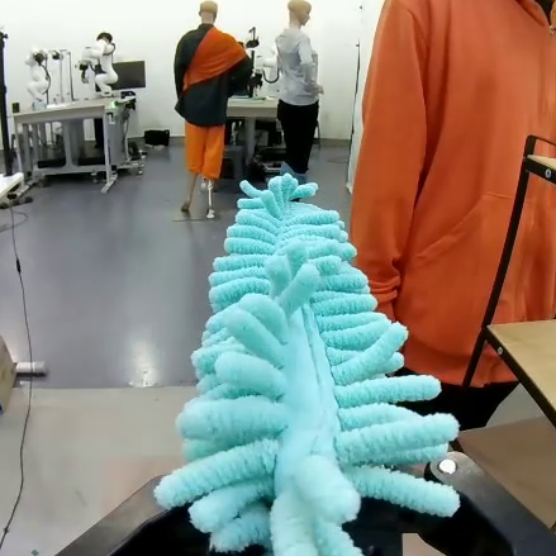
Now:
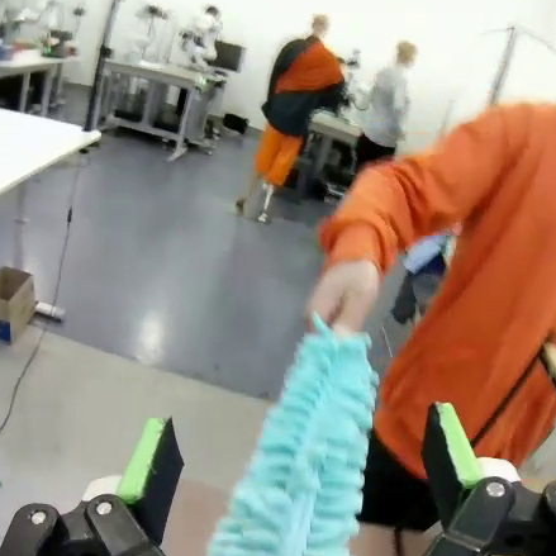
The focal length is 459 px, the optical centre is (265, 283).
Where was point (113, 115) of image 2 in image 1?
[37, 167]
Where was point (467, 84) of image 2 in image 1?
[367, 23]
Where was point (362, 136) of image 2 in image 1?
[281, 103]
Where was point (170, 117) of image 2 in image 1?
[92, 151]
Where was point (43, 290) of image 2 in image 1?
[18, 350]
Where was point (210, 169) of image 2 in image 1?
[146, 187]
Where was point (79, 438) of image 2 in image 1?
[98, 481]
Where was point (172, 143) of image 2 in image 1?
[102, 175]
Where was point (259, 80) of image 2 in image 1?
[168, 89]
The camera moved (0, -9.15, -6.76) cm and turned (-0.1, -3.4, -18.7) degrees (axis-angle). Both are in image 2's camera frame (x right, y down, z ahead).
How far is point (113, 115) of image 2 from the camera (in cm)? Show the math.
Match in image 1: (37, 167)
Lens distortion: too large to triangulate
Depth ≈ 451.9 cm
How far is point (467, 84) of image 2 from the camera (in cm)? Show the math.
Match in image 1: (367, 23)
Lens distortion: too large to triangulate
Depth ≈ 357.8 cm
